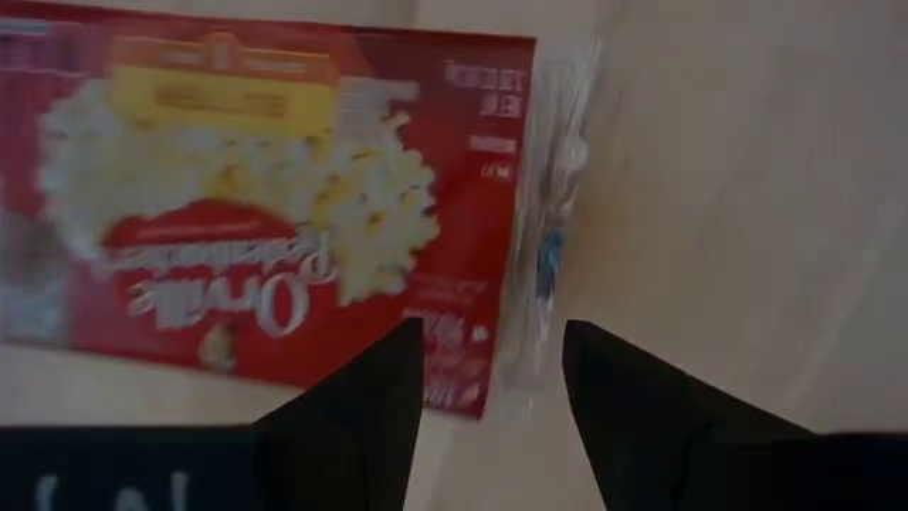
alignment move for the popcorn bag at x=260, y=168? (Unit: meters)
The sideways and vertical offset from the gripper's axis to the popcorn bag at x=260, y=168 is 0.066 m to the left and 0.035 m up.
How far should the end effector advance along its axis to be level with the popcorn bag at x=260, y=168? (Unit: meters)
Depth-wise, along the approach, the popcorn bag at x=260, y=168 lies in front of the fingers by 0.035 m.
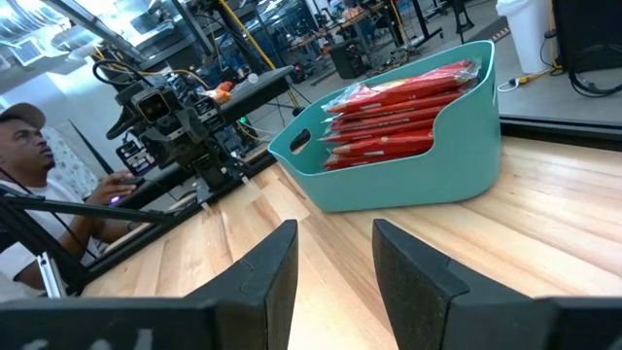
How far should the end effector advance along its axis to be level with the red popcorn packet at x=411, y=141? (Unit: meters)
Depth-wise, along the approach, the red popcorn packet at x=411, y=141 lies in front of the fingers by 0.258 m.
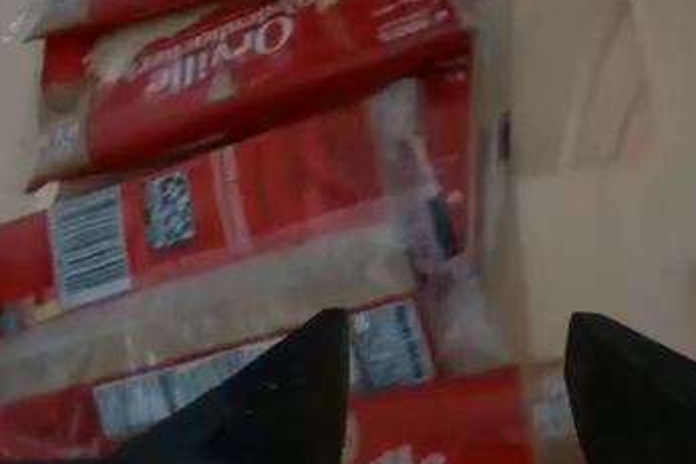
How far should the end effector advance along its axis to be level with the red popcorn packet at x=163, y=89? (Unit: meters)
Depth-wise, along the approach, the red popcorn packet at x=163, y=89 lies in front of the fingers by 0.126 m.
